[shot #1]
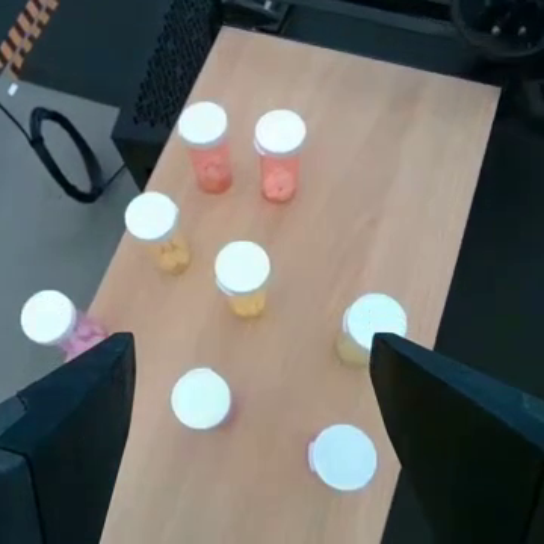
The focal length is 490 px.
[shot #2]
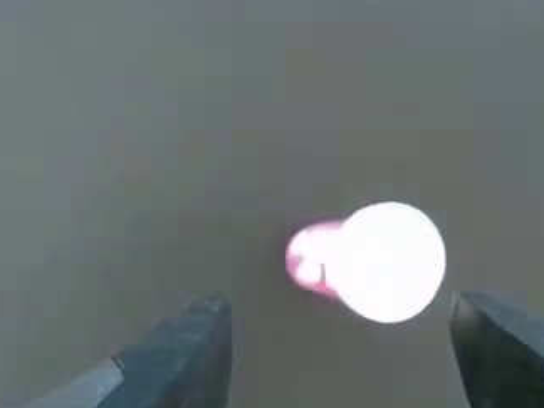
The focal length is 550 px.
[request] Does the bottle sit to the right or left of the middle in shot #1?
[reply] Left
